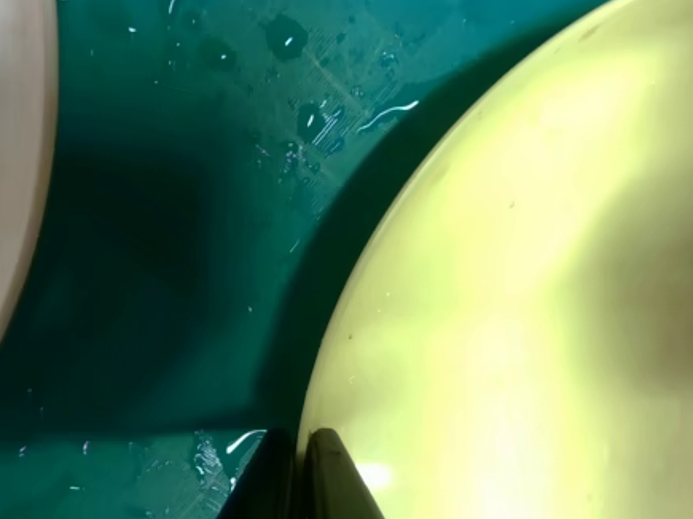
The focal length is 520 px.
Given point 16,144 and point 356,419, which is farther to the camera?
point 356,419

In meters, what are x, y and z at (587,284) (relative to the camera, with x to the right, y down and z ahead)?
(0.050, 0.005, 0.113)

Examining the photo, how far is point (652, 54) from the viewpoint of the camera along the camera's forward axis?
0.106 metres

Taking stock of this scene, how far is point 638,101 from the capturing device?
0.107 m

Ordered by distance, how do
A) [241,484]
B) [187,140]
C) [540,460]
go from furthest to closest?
[540,460] > [187,140] > [241,484]

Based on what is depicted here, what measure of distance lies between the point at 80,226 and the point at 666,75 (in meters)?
0.115

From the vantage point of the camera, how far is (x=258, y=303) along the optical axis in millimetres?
99

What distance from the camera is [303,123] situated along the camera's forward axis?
0.095 m

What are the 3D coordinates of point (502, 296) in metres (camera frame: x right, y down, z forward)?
(0.031, 0.008, 0.107)

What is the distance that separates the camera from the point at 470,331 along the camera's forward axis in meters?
0.107

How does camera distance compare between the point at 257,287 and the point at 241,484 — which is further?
the point at 257,287

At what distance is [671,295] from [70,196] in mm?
125

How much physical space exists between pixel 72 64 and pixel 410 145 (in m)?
0.061

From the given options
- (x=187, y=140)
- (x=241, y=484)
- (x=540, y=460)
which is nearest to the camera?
(x=241, y=484)

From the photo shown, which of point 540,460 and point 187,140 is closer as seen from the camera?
point 187,140

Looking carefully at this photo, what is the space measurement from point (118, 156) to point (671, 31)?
0.107 metres

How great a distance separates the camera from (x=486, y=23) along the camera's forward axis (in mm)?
100

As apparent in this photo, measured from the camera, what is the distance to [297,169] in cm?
9.6

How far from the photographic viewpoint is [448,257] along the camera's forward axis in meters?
0.102

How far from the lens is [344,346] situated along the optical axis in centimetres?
10.0

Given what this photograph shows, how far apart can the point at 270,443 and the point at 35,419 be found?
0.047 m

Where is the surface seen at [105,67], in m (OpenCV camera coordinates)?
(-0.041, -0.032, 0.084)

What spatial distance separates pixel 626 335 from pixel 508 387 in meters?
0.030
